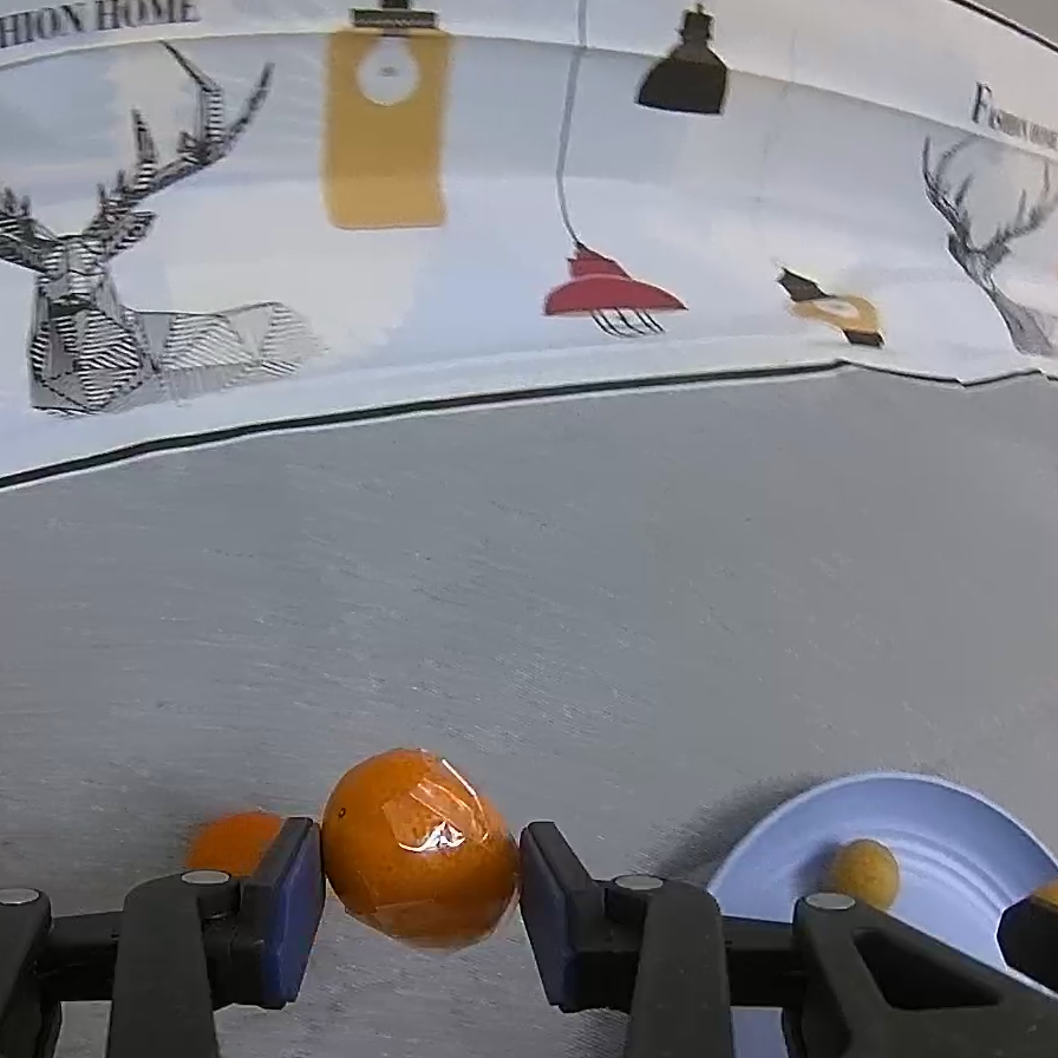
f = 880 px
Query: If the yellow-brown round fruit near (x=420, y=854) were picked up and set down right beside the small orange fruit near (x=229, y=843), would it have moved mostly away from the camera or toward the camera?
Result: Away from the camera
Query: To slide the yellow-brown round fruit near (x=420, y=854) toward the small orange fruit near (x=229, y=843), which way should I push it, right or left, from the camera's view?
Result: Left
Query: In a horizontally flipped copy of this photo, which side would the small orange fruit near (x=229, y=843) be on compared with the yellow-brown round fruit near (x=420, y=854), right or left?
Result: Right
